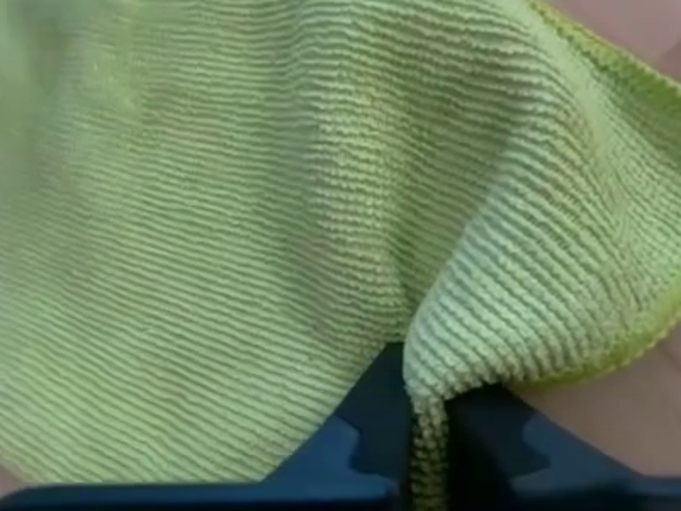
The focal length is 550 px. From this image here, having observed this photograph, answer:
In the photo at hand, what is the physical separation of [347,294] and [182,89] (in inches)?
2.67

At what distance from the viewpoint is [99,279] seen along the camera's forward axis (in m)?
0.14

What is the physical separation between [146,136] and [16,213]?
0.04m

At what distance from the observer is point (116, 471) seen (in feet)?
0.40

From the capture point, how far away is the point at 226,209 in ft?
0.42

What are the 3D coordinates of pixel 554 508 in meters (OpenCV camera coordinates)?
(0.019, 0.022, 0.047)

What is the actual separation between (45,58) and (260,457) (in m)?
0.12

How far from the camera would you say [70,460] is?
127 millimetres

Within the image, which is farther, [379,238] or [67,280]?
[67,280]

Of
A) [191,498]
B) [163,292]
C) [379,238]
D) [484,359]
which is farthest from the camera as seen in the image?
[163,292]

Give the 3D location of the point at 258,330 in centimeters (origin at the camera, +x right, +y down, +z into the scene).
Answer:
(-1.7, 1.6, 11.8)

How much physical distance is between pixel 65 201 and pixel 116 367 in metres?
0.04

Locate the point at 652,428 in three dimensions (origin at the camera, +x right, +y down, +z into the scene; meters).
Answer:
(0.051, 0.028, 0.086)

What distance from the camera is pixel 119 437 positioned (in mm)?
125

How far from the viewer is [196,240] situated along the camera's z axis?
0.422 feet

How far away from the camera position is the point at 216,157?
131 millimetres

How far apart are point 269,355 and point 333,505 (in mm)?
83

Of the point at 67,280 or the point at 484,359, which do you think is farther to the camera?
the point at 67,280

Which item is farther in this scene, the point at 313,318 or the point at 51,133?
the point at 51,133

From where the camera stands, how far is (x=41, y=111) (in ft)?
0.49

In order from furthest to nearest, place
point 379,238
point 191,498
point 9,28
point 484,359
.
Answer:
point 9,28 → point 379,238 → point 484,359 → point 191,498

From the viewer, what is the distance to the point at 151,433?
0.401 ft

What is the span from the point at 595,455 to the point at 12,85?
0.543 feet
